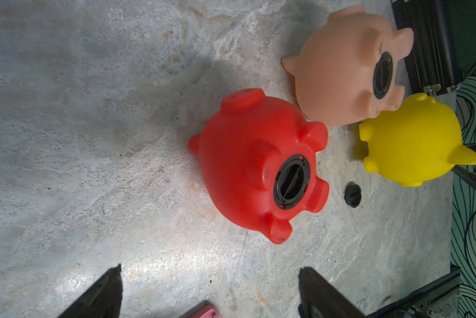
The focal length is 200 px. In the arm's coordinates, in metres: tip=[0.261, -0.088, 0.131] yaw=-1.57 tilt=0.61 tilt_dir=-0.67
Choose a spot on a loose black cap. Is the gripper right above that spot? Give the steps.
Loose black cap: pixel (352, 194)
Where the gripper would land: (163, 214)
Gap right in the image ≈ 0.323 m
Gap up in the image ≈ 0.000 m
Image right, in the arm's axes = (cos(yaw), sin(yaw)) = (cos(-1.57), sin(-1.57)) = (0.001, -1.000)
Image up, in the arm's axes = (-sin(yaw), cos(yaw)) = (1.000, 0.001)
Move = gap right × image right + gap up × image up = 0.323 × (0.001, -1.000) + 0.000 × (1.000, 0.001) = (0.000, -0.323) m
New position = tip + move = (0.261, -0.088) + (0.000, -0.323) = (0.261, -0.411) m
Distance to move = √(0.000² + (-0.323)²) = 0.323 m
Lined up (within 0.02 m)? 0.323 ≥ 0.02, so no
